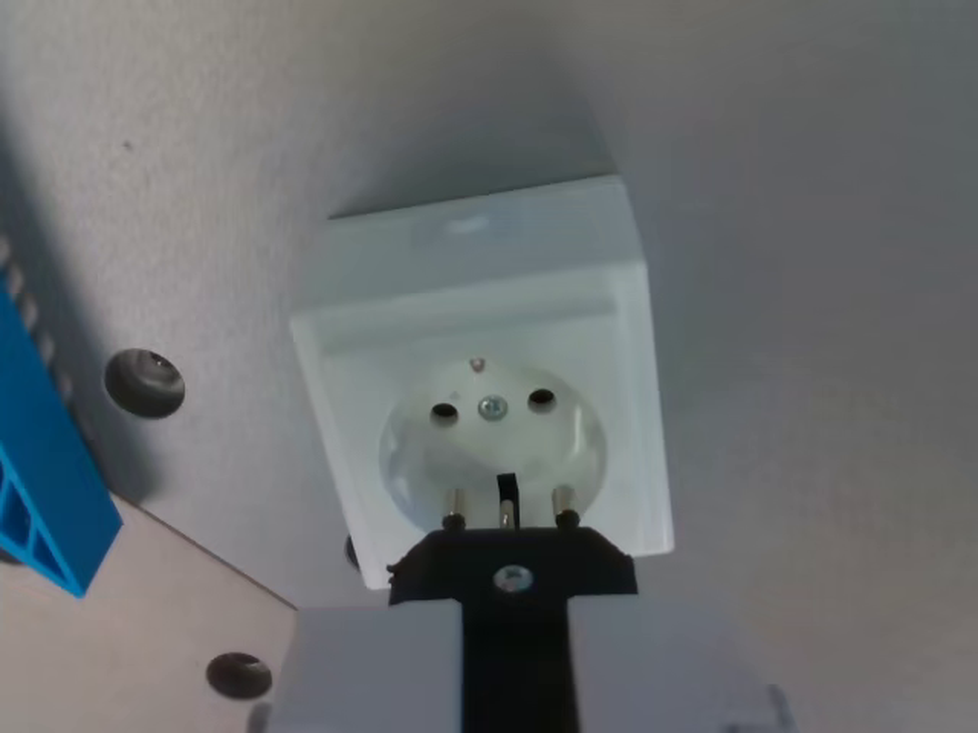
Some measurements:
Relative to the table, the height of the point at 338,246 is 16 millimetres.
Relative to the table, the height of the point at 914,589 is 0 millimetres.
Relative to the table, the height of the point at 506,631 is 105 millimetres.
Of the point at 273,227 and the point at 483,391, the point at 273,227 is lower.
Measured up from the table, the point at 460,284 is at 42 millimetres.
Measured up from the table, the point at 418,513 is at 47 millimetres.
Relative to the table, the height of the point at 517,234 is 24 millimetres.
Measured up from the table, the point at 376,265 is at 28 millimetres.
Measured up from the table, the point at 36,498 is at 30 millimetres.
